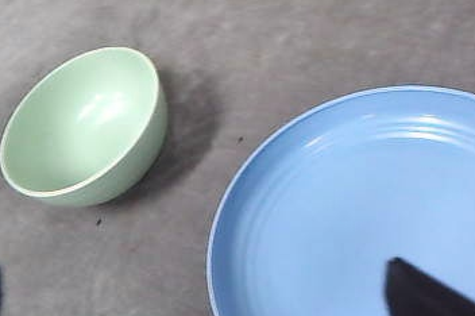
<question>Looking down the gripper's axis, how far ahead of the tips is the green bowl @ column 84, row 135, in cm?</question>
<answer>37.5 cm</answer>
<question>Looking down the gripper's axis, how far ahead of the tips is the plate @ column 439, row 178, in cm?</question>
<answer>21.7 cm</answer>
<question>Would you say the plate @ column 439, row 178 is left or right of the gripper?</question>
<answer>right</answer>
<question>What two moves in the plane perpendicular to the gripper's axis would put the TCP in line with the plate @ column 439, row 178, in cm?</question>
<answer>right 14.3 cm / down 8.1 cm</answer>
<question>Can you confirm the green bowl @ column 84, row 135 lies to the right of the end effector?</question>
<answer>no</answer>
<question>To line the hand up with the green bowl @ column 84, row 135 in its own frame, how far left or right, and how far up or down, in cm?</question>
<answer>left 9.2 cm / down 11.6 cm</answer>
